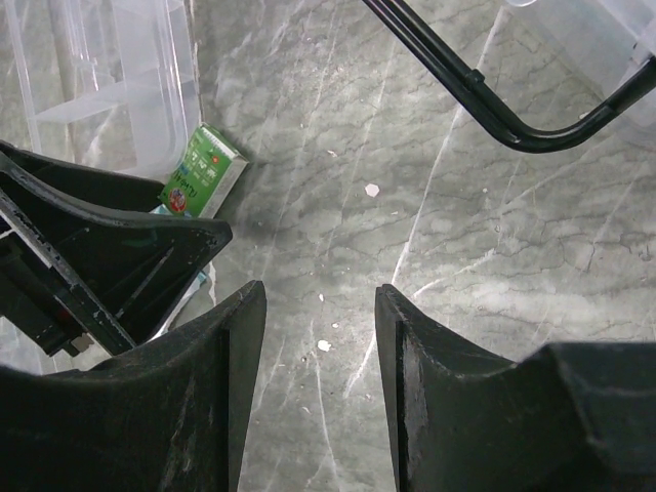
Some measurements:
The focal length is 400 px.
Find the depth of pixel (127, 292). Reply in plain English.
Roughly 182 mm.
Tell me the distance from the viewpoint to pixel (56, 55). Reply in plain English.
The camera is 315 mm from pixel (56, 55).
distance camera pixel (365, 343)
Reply in plain English.
Somewhere near 222 mm.
distance camera pixel (5, 161)
Reply in plain English.
Roughly 124 mm from the viewpoint.
Tell me which of pixel (203, 83) and pixel (517, 96) sits nearer to the lens. Reply in plain English.
Pixel (517, 96) is the nearer one.
Determine whether pixel (548, 222) is positioned at a distance of less than 80 mm from the camera.
No
How far off is pixel (365, 343) from pixel (5, 161)? Reply in plain English.
approx 175 mm
